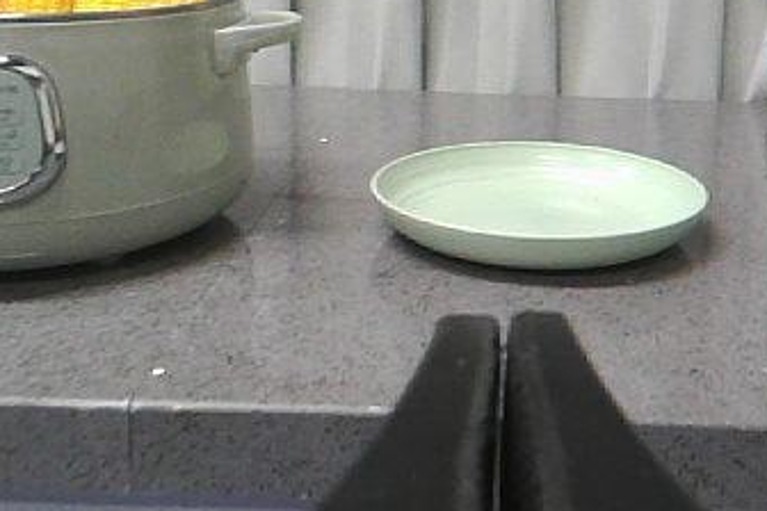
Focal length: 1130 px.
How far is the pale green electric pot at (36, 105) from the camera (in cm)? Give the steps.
Physical span ~ 12.2 cm
Opposite edges: (33, 268), (38, 17)
Apparent span = sqrt((38 - 33)**2 + (268 - 17)**2) = 251 px
Depth = focal length * physical span / apparent span = 1130 * 12.2 / 251 = 54.9 cm
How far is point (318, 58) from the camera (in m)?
1.074
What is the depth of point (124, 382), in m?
0.467
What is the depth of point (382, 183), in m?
0.672
